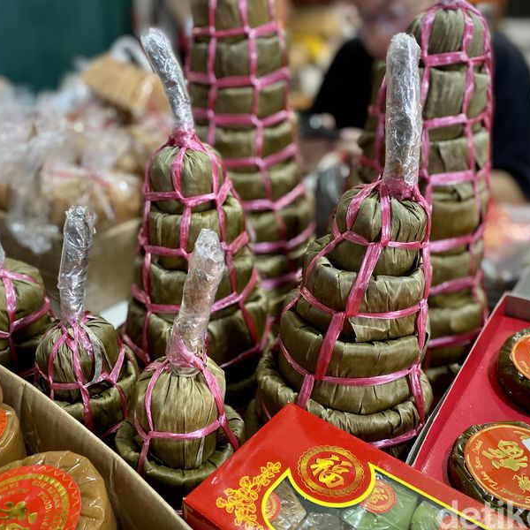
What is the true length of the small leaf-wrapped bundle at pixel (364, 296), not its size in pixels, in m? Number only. 0.38
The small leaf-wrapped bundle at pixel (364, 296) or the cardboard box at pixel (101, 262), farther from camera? cardboard box
